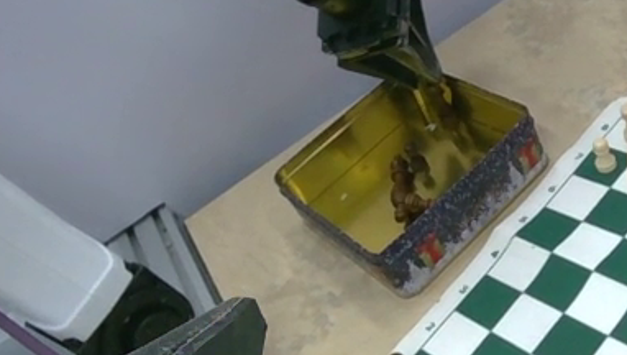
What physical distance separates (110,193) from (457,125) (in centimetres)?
35.3

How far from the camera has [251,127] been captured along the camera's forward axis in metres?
0.79

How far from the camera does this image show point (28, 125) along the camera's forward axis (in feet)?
2.33

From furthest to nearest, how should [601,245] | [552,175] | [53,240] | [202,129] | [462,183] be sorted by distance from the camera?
[202,129]
[552,175]
[462,183]
[601,245]
[53,240]

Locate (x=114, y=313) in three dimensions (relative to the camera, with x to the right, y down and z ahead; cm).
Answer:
(-11.4, 8.1, 44.9)

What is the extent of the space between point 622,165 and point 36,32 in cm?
50.2

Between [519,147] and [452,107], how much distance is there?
4.66 inches

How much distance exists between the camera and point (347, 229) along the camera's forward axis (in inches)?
24.58

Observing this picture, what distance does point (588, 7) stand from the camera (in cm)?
69.3

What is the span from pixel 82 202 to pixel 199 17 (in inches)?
8.45

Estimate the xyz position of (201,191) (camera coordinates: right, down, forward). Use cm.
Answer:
(-11.3, 1.6, 79.9)

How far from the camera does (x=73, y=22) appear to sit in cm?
68.5

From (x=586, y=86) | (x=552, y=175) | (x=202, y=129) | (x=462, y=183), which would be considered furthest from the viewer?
(x=202, y=129)

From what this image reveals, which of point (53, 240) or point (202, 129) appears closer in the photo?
point (53, 240)

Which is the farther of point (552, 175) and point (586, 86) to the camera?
point (586, 86)

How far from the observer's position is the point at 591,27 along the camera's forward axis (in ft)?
2.19

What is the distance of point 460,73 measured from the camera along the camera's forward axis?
71.6cm

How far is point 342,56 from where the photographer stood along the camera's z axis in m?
0.59

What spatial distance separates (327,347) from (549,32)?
38.5 cm

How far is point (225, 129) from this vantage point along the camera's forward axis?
2.554 feet

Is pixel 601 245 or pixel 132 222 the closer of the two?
pixel 601 245

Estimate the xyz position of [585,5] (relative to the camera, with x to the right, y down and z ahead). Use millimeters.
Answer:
(274, -176, 700)

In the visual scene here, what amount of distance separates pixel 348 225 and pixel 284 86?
8.31 inches
